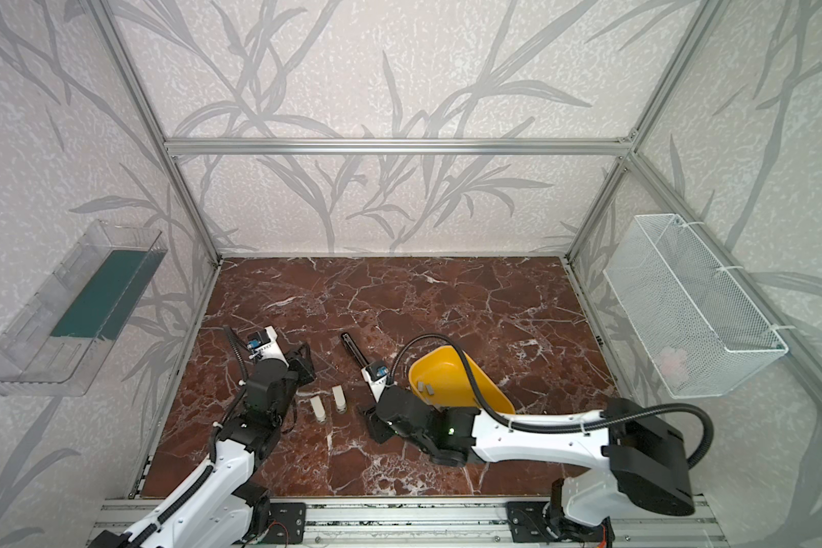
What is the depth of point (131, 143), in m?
0.870
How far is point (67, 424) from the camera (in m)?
0.697
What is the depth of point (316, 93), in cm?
88.4
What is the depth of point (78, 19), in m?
0.711
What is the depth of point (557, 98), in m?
0.898
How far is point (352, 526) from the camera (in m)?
0.763
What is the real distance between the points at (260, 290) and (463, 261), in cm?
65.0
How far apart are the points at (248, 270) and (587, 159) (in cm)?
104.0
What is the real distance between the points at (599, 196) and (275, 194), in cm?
94.4
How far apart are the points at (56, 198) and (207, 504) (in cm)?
58.9
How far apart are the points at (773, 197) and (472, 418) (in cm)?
65.5
